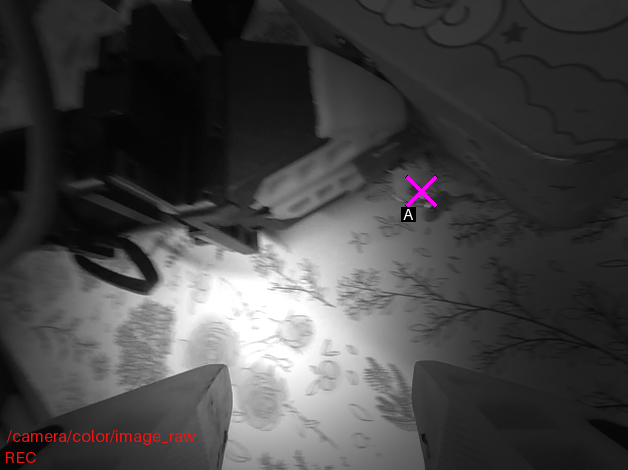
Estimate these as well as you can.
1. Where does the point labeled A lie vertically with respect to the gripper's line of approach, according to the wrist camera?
up by 1.5cm
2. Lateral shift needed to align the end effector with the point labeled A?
right by 4.8cm
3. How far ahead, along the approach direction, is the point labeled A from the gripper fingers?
9.9cm
